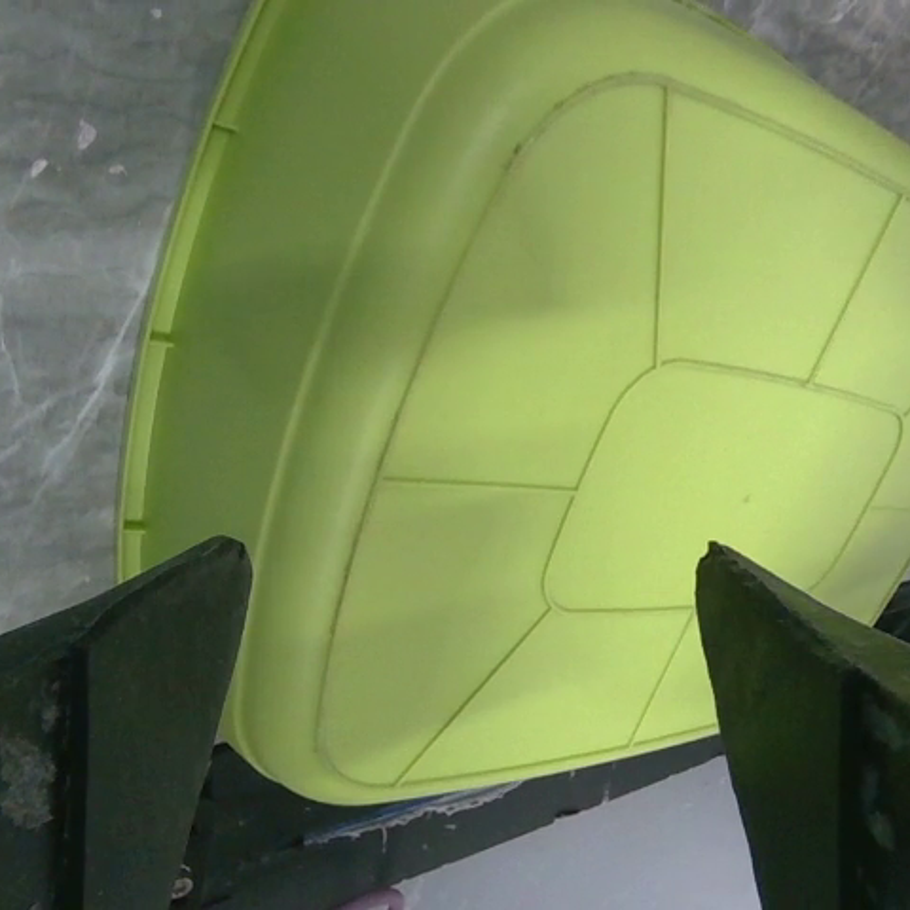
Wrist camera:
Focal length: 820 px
**Question:** Estimate depth: the large container seen at [590, 317].
Options: 8 in | 4 in | 17 in | 36 in
**Answer:** 8 in

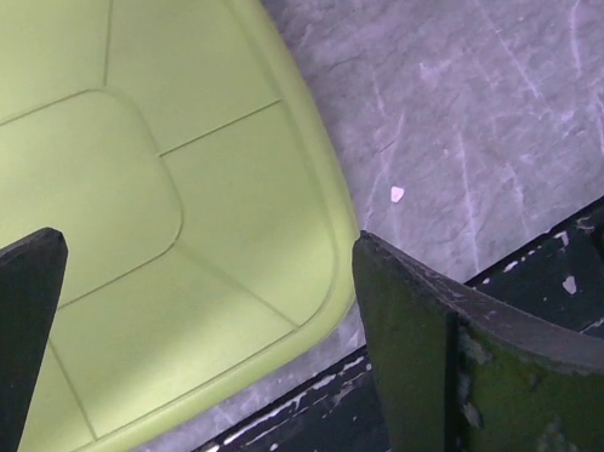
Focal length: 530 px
**Question:** Estimate depth: the yellow-green tray seen at [63, 92].
Options: 6 in | 9 in | 24 in | 15 in
**Answer:** 9 in

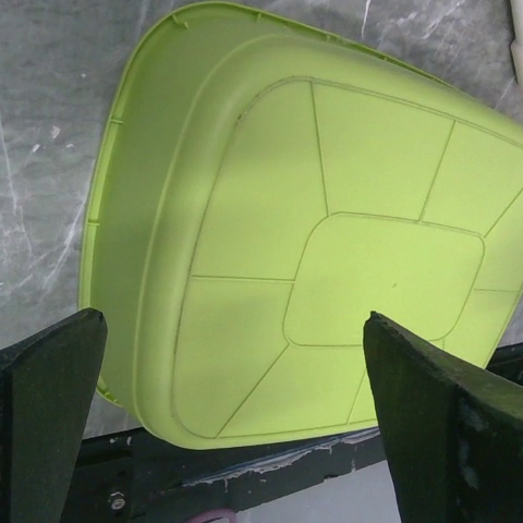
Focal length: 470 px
**Question:** Estimate depth: the large container seen at [318, 191].
Options: 7 in | 3 in | 5 in | 10 in
**Answer:** 10 in

